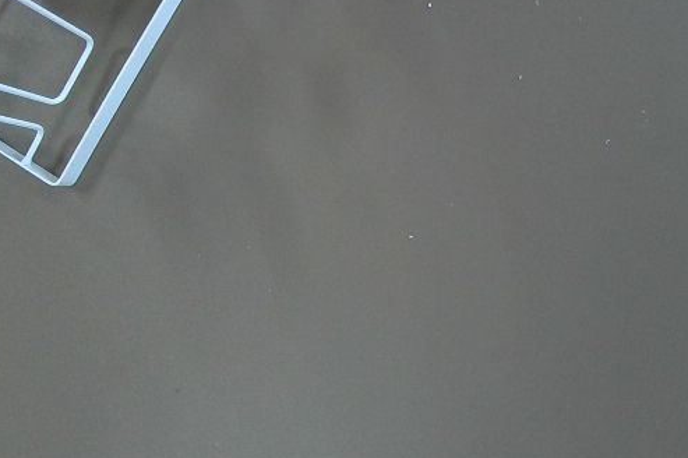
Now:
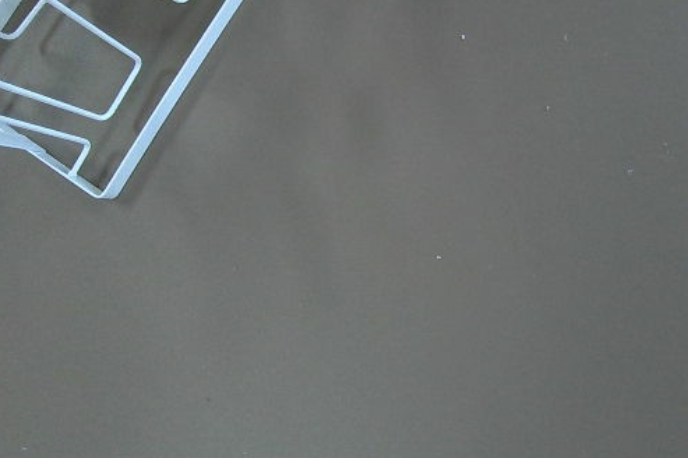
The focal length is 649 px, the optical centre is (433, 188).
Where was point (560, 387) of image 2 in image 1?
[539, 367]
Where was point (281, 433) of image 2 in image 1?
[253, 423]
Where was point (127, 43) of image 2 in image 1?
[78, 23]
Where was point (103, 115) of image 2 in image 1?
[56, 98]
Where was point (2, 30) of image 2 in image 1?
out of view
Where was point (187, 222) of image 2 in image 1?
[148, 208]
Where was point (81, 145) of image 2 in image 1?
[34, 132]
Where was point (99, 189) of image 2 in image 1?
[55, 176]
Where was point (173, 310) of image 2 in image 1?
[137, 300]
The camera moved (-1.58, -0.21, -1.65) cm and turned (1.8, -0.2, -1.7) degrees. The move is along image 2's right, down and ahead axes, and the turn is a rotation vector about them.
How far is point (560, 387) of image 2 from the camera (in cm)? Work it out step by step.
Match in image 1: (539, 367)
Lens distortion: small
Corrected for the turn = (539, 367) rotated by (-1.8, 0.2, 1.7) degrees = (537, 392)
Parallax in x = 537 − 560 = -23 px
Pixels from centre = 537 − 433 = 104 px
Depth = (focal length × move right − pixels from centre × move ahead) ÷ parallax = (649 × (-1.58) − 104 × (-1.65)) ÷ (-23) = (-1025.42 − (-171.6)) ÷ (-23) = -853.82 ÷ (-23) = 37.1 cm
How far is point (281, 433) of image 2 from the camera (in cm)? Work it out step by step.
Match in image 1: (253, 423)
Lens distortion: small
Corrected for the turn = (253, 423) rotated by (-1.8, 0.2, 1.7) degrees = (246, 441)
Parallax in x = 246 − 281 = -35 px
Pixels from centre = 246 − 433 = -187 px
Depth = (focal length × move right − pixels from centre × move ahead) ÷ parallax = (649 × (-1.58) − (-187) × (-1.65)) ÷ (-35) = (-1025.42 − 308.55) ÷ (-35) = -1333.97 ÷ (-35) = 38.1 cm
